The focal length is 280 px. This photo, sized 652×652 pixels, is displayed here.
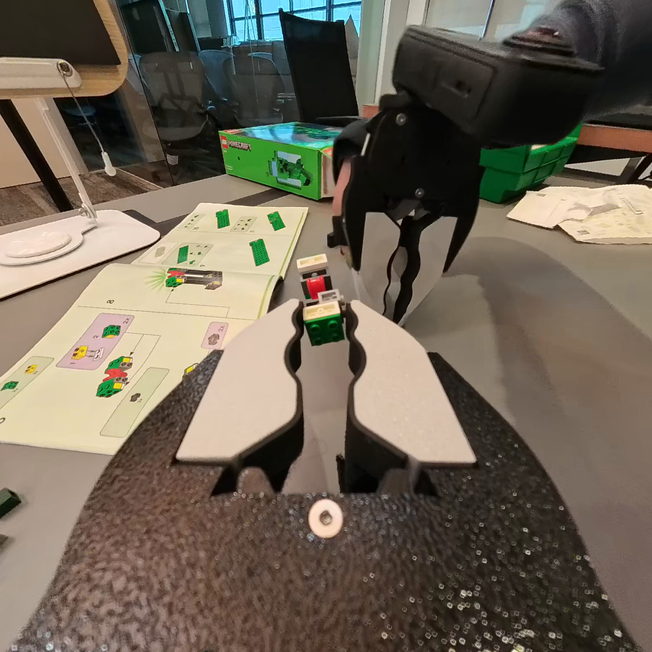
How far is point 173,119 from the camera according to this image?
8.248ft

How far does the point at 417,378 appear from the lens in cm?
8.5

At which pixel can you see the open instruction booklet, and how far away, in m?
(150,314), 0.244 m

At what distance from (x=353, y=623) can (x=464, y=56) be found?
164 mm

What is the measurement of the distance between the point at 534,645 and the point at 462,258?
35.6 centimetres

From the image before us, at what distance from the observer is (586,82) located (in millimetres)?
92

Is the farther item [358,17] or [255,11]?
[255,11]

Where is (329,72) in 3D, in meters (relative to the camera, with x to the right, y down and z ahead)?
(0.013, -1.122, 1.229)

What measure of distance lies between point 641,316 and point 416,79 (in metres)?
0.304

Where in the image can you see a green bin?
(524, 165)

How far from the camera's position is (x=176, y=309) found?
0.811 ft

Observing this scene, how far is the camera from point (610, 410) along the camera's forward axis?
0.193 meters

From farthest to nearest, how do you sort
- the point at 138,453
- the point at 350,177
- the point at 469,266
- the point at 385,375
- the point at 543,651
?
the point at 469,266 > the point at 350,177 > the point at 385,375 > the point at 138,453 > the point at 543,651

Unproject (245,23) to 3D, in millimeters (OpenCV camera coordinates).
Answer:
(-1255, -4674, 4273)

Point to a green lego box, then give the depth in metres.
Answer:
(278, 158), 0.481 metres

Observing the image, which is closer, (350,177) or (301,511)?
(301,511)

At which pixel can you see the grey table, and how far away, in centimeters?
(531,351), 23.3 centimeters

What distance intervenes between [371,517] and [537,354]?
24.3 centimetres

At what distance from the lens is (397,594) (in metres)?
0.042

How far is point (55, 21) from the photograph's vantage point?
0.260m

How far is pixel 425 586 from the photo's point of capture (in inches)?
1.70
